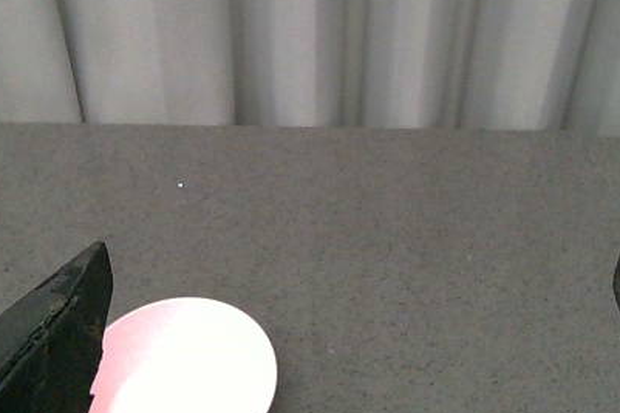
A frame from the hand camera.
Question: What about the bowl near 184,384, within 20 inches of the jaw tips? Yes or no?
Answer: Yes.

